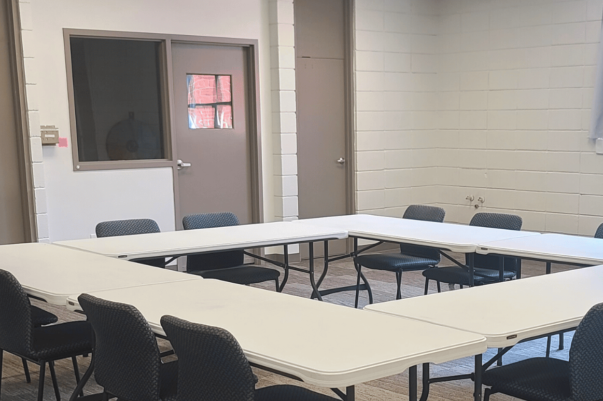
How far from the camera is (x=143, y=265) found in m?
5.04

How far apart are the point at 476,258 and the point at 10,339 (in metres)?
3.57

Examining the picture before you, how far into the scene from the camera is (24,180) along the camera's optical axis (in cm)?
800

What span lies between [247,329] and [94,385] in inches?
81.7

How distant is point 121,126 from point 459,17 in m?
4.07

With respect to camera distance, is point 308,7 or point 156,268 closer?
point 156,268

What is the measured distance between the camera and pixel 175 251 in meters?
5.67

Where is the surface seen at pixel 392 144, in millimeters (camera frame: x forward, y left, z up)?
(10351, -1025, 613)

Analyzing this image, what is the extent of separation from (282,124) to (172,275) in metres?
4.88

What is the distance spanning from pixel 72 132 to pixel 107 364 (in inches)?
192

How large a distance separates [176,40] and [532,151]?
12.5 feet

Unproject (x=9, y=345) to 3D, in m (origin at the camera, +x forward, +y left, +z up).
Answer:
(4.37, 1.35, -0.68)

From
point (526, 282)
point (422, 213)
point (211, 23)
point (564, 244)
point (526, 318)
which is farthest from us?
point (211, 23)

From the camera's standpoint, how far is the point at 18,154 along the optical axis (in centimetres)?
803

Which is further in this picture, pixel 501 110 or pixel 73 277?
pixel 501 110

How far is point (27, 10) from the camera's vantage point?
7900 mm

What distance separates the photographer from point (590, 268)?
463cm

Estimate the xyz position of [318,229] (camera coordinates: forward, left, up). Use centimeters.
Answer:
(670, -12, -21)

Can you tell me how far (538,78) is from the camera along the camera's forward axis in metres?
9.59

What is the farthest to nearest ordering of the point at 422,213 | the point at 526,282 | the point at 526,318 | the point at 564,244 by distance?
the point at 422,213 → the point at 564,244 → the point at 526,282 → the point at 526,318

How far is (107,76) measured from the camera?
844cm

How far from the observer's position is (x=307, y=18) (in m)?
9.66

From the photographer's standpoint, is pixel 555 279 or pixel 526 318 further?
pixel 555 279
